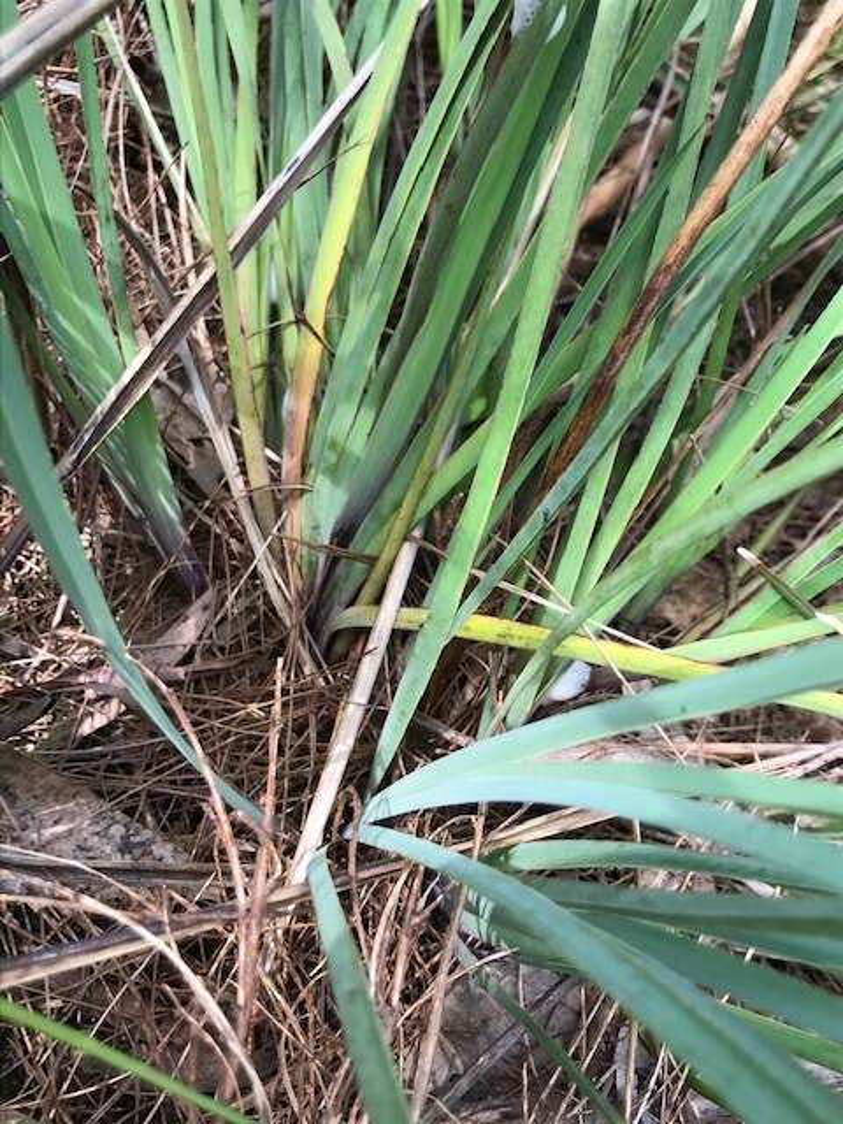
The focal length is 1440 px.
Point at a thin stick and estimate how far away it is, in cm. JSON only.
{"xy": [352, 715], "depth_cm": 59.5}
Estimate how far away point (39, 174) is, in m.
0.541
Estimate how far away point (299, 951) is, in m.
0.580
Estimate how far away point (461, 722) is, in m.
0.636
